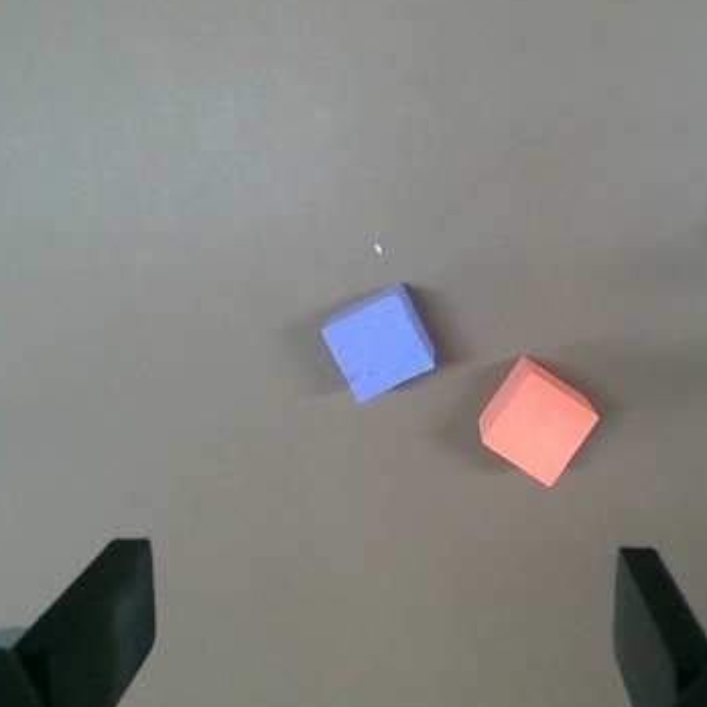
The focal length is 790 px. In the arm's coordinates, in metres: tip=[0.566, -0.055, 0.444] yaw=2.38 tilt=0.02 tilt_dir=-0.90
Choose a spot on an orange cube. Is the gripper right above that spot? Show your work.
Orange cube: pixel (535, 421)
Where the gripper would land: (435, 319)
Offset right in the picture ≈ 0.073 m
Offset up in the picture ≈ -0.068 m
Picture right, in the arm's axes = (cos(yaw), sin(yaw)) = (cos(2.38), sin(2.38)) = (-0.724, 0.690)
Picture up, in the arm's axes = (-sin(yaw), cos(yaw)) = (-0.690, -0.724)
Move = offset right × picture right + offset up × picture up = 0.073 × (-0.724, 0.690) + (-0.068) × (-0.690, -0.724) = (-0.006, 0.100) m
Target = tip + move = (0.566, -0.055) + (-0.006, 0.100) = (0.560, 0.045) m
Distance to move = √((-0.006)² + 0.100²) = 0.100 m
Lined up (within 0.02 m)? 0.100 ≥ 0.02, so no
